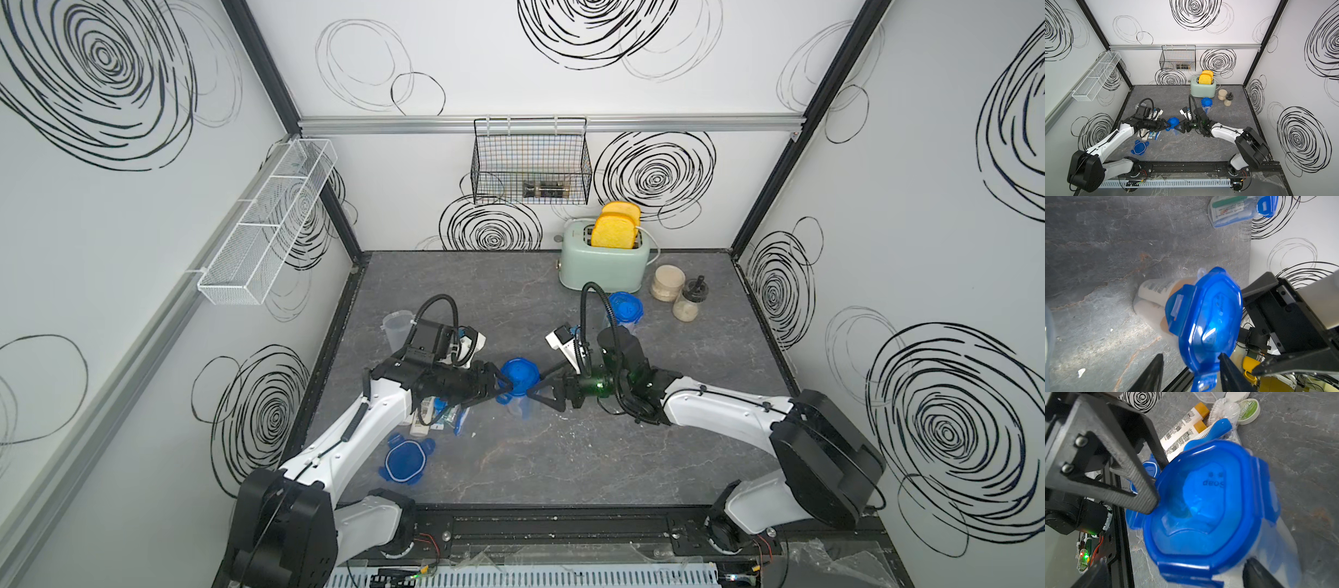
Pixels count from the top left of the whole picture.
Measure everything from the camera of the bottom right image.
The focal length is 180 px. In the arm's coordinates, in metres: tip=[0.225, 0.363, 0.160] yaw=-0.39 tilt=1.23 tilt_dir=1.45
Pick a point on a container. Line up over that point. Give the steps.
Container: pixel (1204, 505)
Going straight down, the gripper lands at: (1179, 568)
Gap right in the picture ~ 0.018 m
Gap up in the picture ~ 0.030 m
Picture right, in the arm's axes = (cos(yaw), sin(yaw)) = (cos(-0.39), sin(-0.39)) = (0.925, -0.380)
Picture up, in the arm's axes = (-sin(yaw), cos(yaw)) = (0.380, 0.925)
Move = gap right * picture right + gap up * picture up = 0.018 * (0.925, -0.380) + 0.030 * (0.380, 0.925) = (0.028, 0.021) m
New position = tip + move = (0.225, 0.363) + (0.028, 0.021) = (0.253, 0.384) m
Distance to move = sqrt(0.028**2 + 0.021**2) = 0.035 m
Lined up before moving (within 0.02 m)? 0.035 >= 0.02, so no
